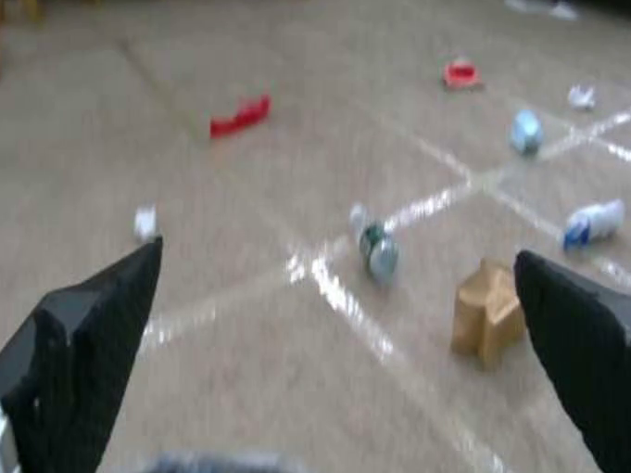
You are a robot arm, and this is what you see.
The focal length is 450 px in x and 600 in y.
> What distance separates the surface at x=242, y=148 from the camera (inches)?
46
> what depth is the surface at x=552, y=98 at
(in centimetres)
154
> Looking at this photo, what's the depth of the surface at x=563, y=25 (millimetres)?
2210
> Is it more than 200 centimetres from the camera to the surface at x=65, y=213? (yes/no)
No.
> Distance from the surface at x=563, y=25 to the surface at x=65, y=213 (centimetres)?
225
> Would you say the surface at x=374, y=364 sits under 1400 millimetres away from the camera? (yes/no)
Yes.
